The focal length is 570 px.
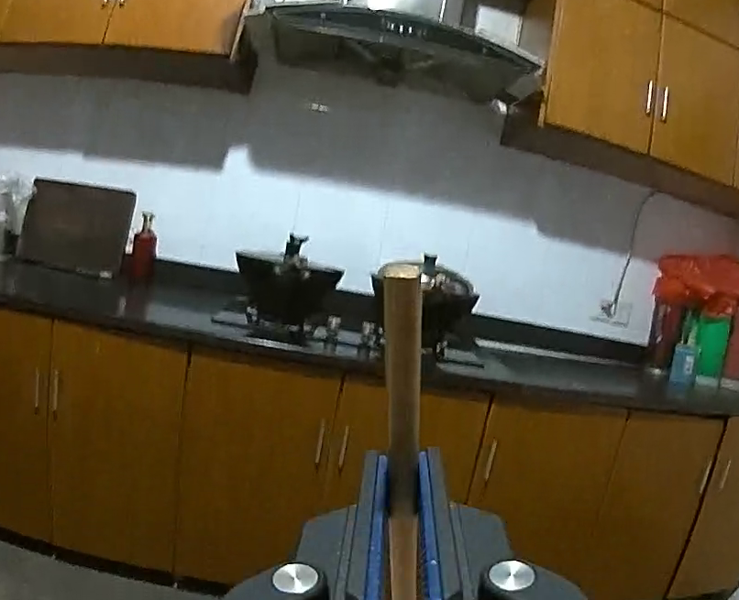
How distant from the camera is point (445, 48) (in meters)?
1.453

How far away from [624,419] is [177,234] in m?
1.526

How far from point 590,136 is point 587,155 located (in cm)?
20.8

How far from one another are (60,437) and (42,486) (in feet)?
0.582

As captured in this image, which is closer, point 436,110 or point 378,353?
point 378,353

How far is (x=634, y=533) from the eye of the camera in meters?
1.483

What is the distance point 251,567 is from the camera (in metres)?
1.392

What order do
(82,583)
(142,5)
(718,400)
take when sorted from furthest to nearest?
(718,400), (142,5), (82,583)

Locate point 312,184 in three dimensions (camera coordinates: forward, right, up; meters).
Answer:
(1.877, -0.194, 0.389)

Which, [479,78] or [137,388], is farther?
[479,78]

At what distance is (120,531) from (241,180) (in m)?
1.175

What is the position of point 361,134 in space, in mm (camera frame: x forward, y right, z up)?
(1880, -30, 567)

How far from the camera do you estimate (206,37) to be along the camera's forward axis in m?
1.445

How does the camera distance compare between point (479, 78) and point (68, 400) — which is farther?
point (479, 78)

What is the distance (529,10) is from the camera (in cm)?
179.0

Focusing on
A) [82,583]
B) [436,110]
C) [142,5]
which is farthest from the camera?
[436,110]

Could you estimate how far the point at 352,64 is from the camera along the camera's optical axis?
1.733 meters

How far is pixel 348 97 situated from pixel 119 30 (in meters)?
0.809

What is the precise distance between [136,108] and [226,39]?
0.548 metres

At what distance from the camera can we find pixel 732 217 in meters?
2.008

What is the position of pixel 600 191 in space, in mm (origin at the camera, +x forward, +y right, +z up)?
(1973, 858, 413)

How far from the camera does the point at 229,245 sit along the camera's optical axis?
1.864 meters

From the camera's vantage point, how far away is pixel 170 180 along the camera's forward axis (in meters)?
1.830
